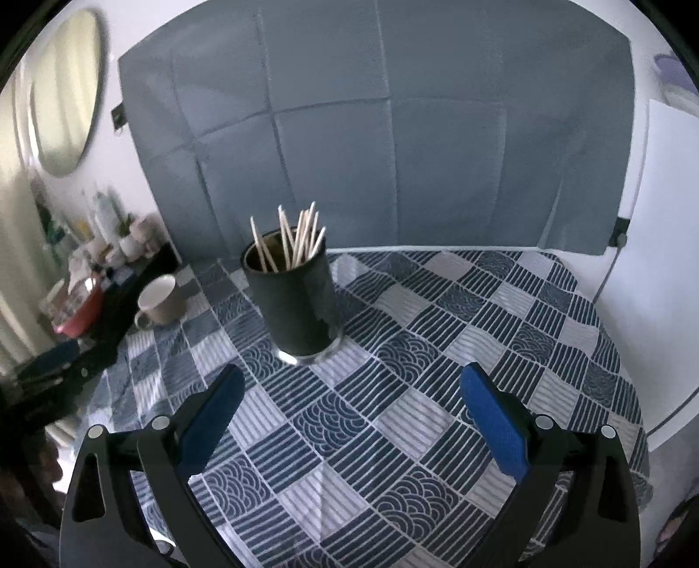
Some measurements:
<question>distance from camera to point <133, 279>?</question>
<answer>504 mm</answer>
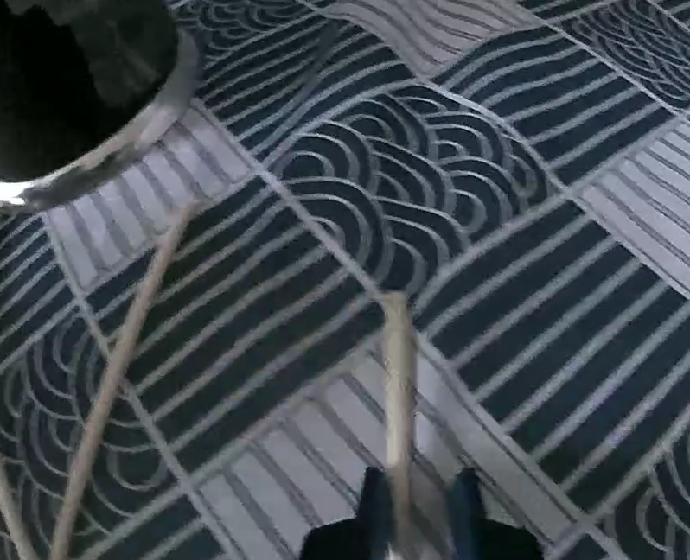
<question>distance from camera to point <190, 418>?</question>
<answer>139 mm</answer>
